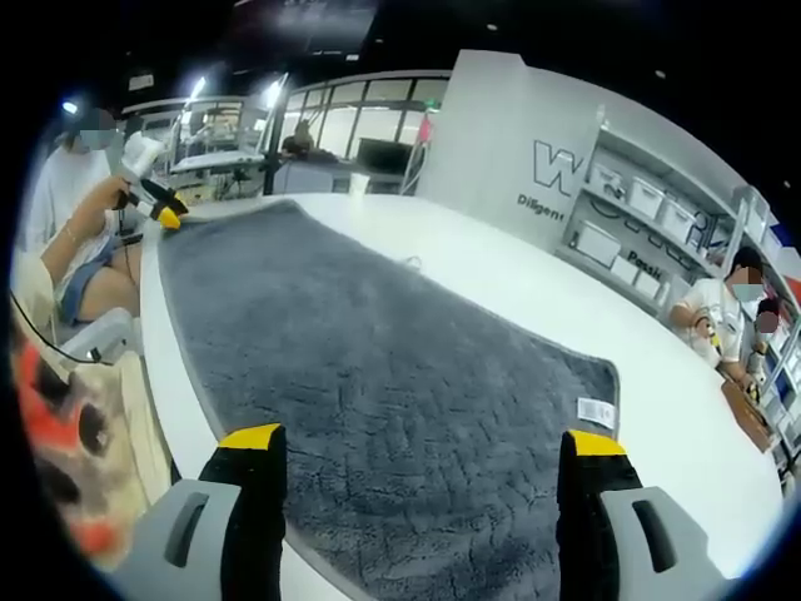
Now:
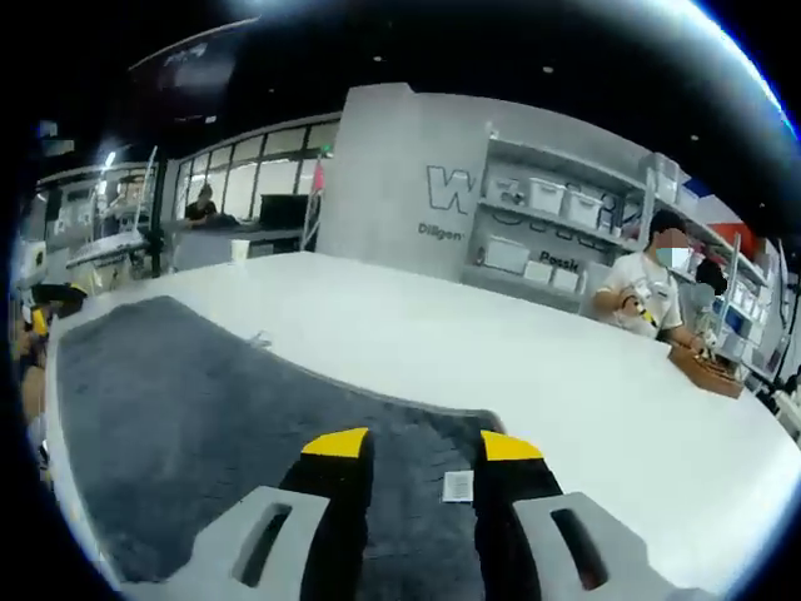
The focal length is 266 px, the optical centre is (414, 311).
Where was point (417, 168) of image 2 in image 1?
[524, 141]
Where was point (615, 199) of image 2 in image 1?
[707, 220]
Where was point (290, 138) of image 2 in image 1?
[395, 88]
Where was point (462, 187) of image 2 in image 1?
[566, 168]
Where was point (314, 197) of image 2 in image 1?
[419, 148]
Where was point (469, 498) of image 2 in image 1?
[594, 421]
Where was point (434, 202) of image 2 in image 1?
[538, 177]
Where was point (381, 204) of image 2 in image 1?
[485, 168]
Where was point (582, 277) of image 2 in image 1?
[663, 287]
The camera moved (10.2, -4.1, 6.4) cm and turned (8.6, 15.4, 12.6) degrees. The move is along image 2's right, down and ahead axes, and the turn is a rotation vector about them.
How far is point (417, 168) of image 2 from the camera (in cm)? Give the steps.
In image 1: (524, 141)
Lens distortion: too large to triangulate
Estimated depth: about 249.6 cm
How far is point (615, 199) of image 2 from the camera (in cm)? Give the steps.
In image 1: (707, 220)
Lens distortion: too large to triangulate
Estimated depth: about 199.6 cm
